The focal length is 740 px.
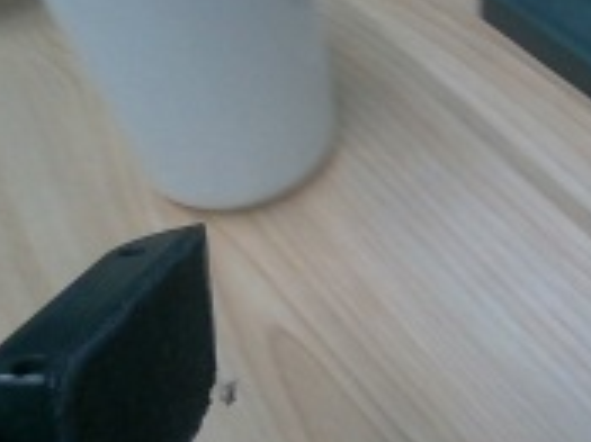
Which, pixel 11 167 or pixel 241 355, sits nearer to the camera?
pixel 241 355

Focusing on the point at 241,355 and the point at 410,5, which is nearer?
the point at 241,355

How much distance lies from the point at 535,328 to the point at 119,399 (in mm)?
136

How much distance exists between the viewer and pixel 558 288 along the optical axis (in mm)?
191

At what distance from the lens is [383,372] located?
18.6 centimetres

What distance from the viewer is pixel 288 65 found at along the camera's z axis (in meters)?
0.200

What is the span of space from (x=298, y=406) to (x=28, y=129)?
0.498 feet

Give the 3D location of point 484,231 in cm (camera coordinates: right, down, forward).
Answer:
(5.5, 0.3, 20.9)

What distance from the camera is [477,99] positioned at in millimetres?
245

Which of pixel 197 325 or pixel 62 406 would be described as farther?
pixel 197 325

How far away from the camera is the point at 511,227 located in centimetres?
20.8

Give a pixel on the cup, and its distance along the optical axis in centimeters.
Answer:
(170, 18), 17.6 centimeters

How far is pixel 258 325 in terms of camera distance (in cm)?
20.3

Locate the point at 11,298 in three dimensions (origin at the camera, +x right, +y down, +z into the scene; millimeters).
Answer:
(-80, 23, 227)

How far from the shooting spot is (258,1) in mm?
180

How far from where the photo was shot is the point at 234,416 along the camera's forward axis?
18.7 cm

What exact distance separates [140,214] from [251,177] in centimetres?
4.2

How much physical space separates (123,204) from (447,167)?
0.103 metres
